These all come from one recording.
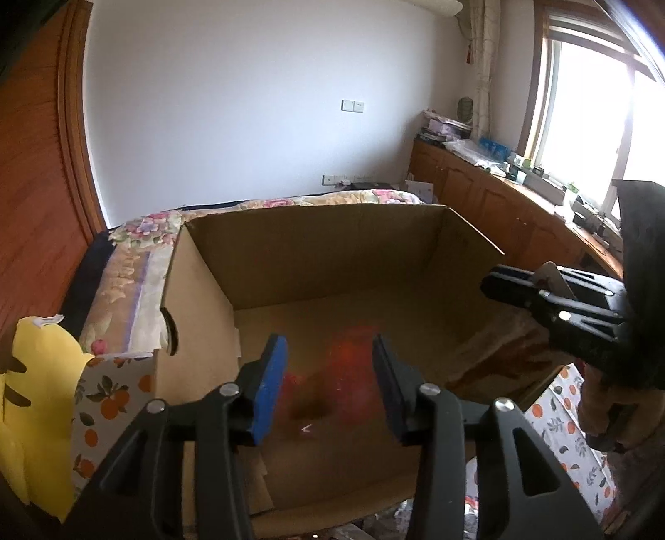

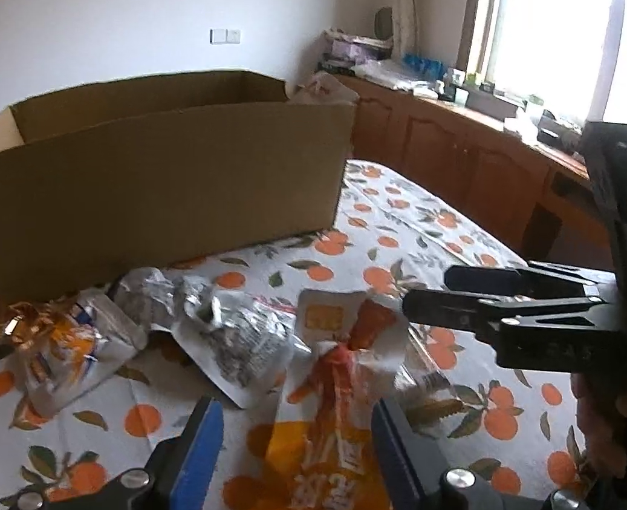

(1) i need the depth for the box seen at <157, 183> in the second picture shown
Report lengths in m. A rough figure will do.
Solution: 0.23 meters
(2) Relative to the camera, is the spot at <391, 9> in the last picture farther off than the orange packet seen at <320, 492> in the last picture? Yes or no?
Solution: yes
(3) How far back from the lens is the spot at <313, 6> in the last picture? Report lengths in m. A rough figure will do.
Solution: 1.89 meters
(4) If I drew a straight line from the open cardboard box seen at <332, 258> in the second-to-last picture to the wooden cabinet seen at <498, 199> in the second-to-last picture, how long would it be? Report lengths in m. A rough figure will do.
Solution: 1.44 meters
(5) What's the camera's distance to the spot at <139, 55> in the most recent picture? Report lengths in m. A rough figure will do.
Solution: 1.57 meters
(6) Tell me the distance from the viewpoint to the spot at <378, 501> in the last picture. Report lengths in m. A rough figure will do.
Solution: 0.13 meters
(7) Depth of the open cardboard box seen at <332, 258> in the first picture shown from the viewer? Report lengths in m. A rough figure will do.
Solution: 0.28 meters
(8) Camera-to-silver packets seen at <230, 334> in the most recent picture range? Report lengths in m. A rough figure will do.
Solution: 0.20 meters
